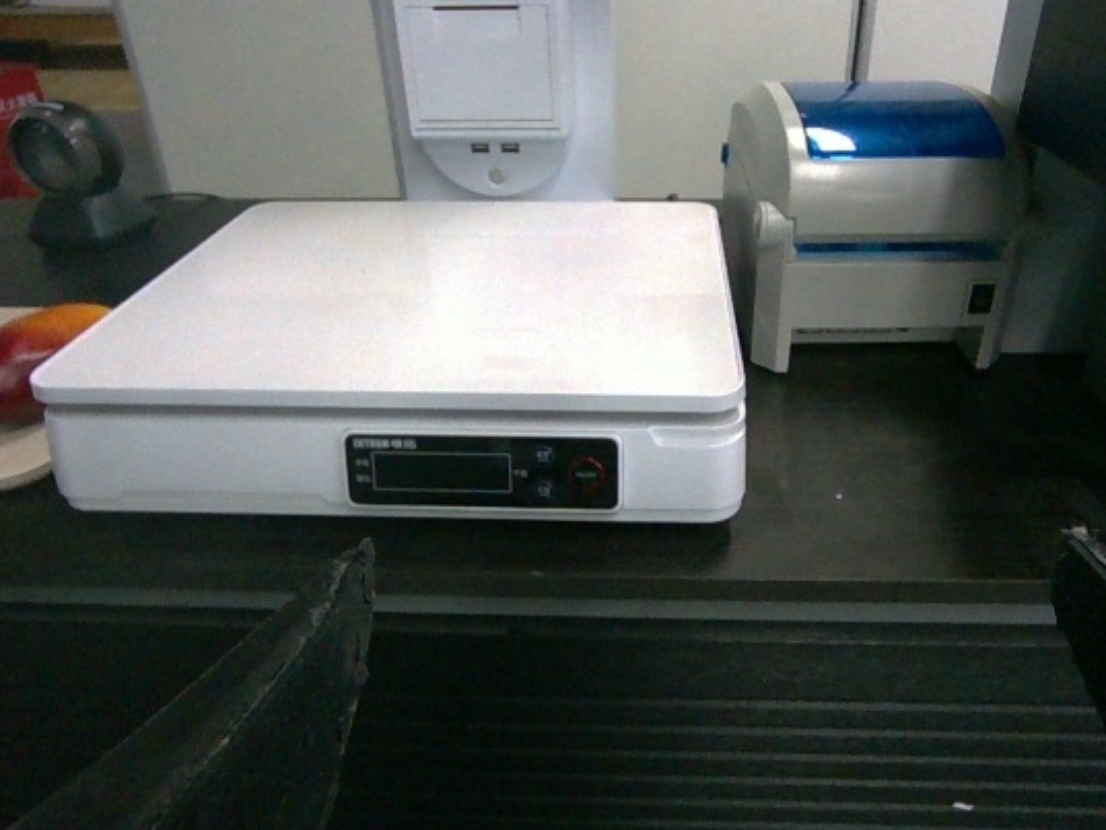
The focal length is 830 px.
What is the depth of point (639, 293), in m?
0.483
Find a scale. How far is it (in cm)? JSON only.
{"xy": [614, 402], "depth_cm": 38.6}
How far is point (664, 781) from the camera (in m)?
0.478
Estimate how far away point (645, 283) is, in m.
0.499
